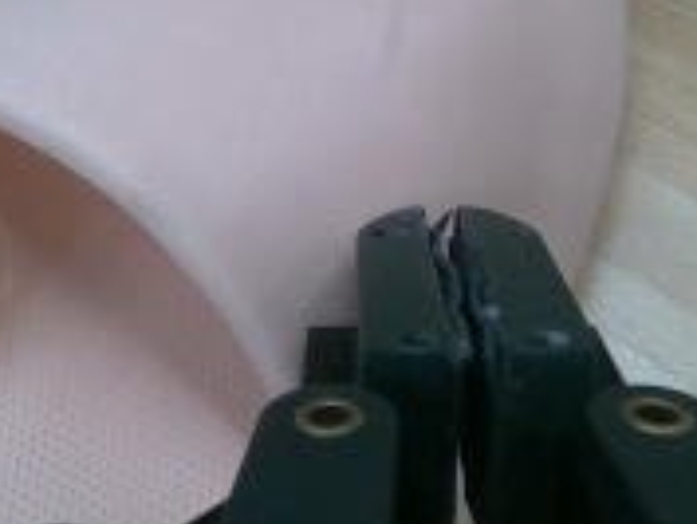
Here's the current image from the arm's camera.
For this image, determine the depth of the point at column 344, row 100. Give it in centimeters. Around 9.7 cm.
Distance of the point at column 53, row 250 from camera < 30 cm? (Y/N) Y.
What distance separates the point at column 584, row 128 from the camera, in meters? About 0.146 m from the camera.
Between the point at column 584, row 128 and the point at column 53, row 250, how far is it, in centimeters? I'd say 9.6 cm.
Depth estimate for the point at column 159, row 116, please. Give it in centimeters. About 8.7 cm.
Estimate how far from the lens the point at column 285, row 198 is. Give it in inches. Approximately 3.6 in.
